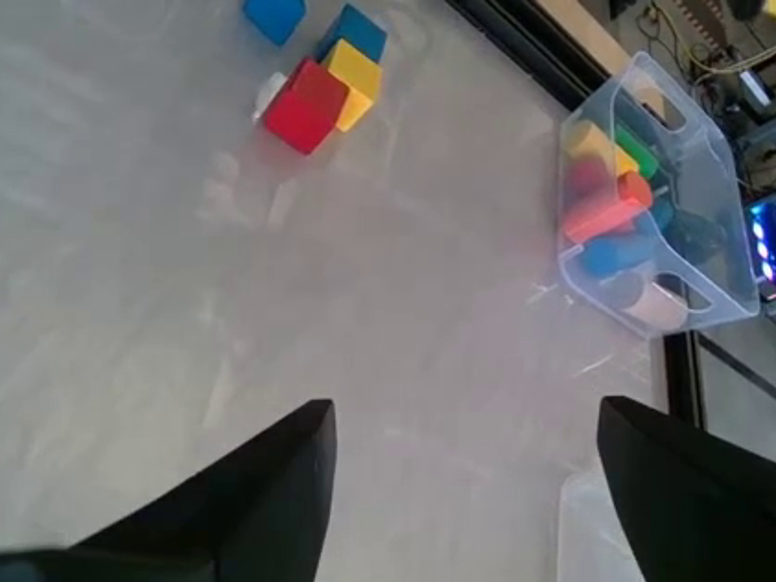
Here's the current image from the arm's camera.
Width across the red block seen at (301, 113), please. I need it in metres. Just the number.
0.031
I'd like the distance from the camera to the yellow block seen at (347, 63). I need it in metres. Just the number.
0.321
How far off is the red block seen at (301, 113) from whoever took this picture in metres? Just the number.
0.301
